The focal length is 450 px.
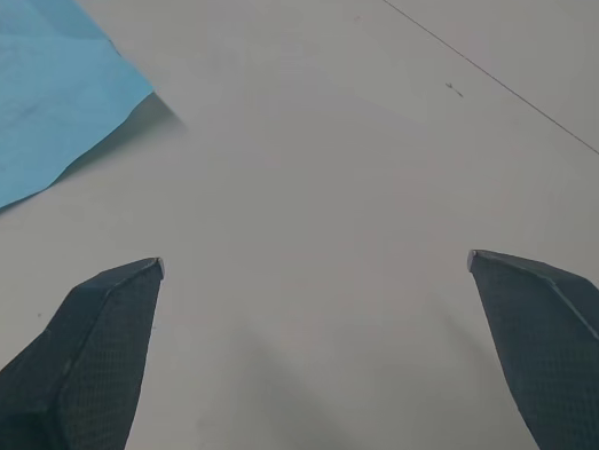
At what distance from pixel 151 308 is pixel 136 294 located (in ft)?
0.040

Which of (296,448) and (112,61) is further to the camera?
(112,61)

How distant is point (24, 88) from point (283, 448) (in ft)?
0.681

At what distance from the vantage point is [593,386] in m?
0.065

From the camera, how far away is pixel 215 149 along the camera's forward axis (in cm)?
19.6

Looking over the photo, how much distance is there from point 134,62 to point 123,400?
19.4 centimetres

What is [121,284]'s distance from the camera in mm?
77

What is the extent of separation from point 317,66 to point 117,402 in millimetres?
189

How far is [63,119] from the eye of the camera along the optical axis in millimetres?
202

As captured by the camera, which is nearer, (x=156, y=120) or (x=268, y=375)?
(x=268, y=375)

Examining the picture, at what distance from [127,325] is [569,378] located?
0.238 ft

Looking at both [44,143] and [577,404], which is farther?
[44,143]

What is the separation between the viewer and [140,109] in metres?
0.207

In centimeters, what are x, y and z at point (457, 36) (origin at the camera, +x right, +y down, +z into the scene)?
(8.3, -10.0, 23.7)

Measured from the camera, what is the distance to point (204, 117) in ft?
0.672

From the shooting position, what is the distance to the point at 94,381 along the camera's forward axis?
0.064m

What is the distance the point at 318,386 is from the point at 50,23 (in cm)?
24.0

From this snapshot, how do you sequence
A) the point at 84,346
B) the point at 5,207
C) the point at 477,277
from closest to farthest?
the point at 84,346 < the point at 477,277 < the point at 5,207

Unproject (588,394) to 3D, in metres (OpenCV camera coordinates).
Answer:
(0.042, 0.024, 0.066)

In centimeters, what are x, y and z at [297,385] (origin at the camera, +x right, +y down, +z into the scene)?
(-0.1, 4.8, 13.5)

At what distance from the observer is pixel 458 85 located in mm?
217

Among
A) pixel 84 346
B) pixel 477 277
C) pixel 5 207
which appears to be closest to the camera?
pixel 84 346

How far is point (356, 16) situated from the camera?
24.4 cm
